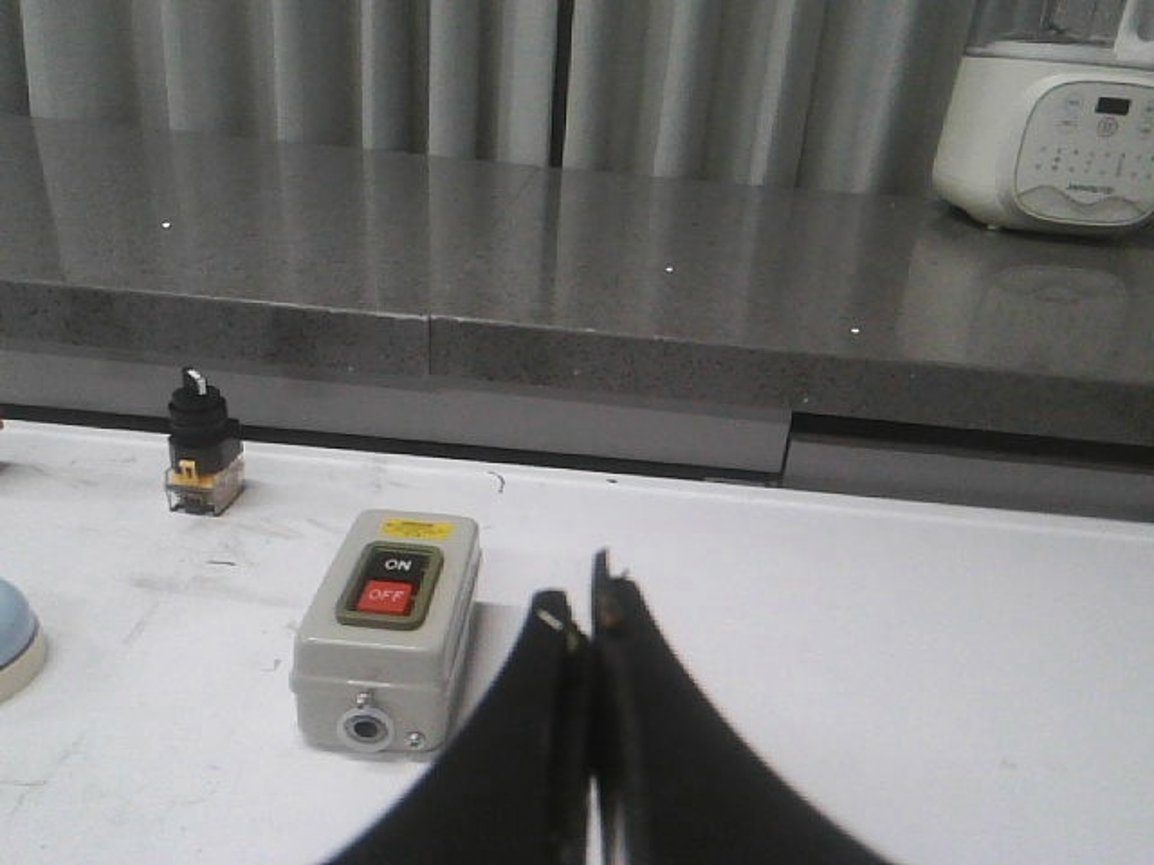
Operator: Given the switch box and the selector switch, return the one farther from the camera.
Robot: the selector switch
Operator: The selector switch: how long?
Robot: 2.9 inches
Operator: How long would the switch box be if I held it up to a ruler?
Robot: 4.1 inches
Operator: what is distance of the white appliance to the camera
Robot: 31.4 inches
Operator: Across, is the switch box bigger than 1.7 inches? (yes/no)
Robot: yes
